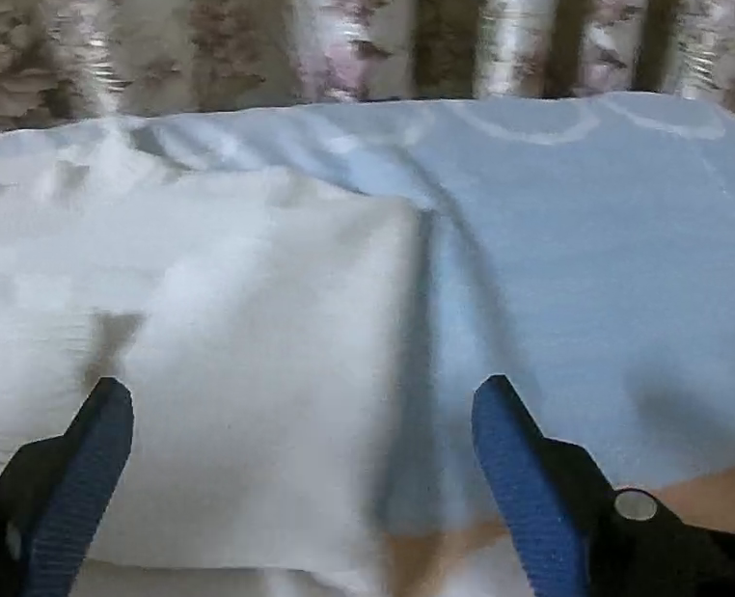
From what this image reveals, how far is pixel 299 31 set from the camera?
48.8 centimetres

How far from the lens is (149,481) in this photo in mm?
179

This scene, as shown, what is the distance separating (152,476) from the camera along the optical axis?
0.181 m

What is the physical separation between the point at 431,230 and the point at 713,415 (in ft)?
0.466

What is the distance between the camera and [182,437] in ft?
0.628

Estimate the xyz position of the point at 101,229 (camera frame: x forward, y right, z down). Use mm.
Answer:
(253, -121, -30)

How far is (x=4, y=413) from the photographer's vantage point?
191 millimetres

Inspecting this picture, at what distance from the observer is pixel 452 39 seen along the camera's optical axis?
1.795 feet

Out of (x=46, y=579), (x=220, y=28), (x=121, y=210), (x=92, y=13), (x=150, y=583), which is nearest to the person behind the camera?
(x=46, y=579)

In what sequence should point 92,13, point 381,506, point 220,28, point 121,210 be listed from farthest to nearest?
point 220,28
point 92,13
point 121,210
point 381,506

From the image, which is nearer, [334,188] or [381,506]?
[381,506]

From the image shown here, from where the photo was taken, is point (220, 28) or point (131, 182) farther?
point (220, 28)

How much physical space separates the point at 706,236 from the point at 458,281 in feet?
0.442

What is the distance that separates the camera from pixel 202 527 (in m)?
0.169

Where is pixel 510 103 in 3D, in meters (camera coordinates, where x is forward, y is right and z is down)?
(0.331, 0.086, -0.112)

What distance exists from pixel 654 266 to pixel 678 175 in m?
0.078

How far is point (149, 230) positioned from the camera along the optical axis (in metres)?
0.250

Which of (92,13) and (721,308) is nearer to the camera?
(721,308)

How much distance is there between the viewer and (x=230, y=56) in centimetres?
52.3

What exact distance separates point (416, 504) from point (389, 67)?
37.4cm

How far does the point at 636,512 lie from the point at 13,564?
0.086 m

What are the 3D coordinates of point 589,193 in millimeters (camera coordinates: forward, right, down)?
(278, 111, -49)

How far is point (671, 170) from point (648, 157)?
0.015 meters
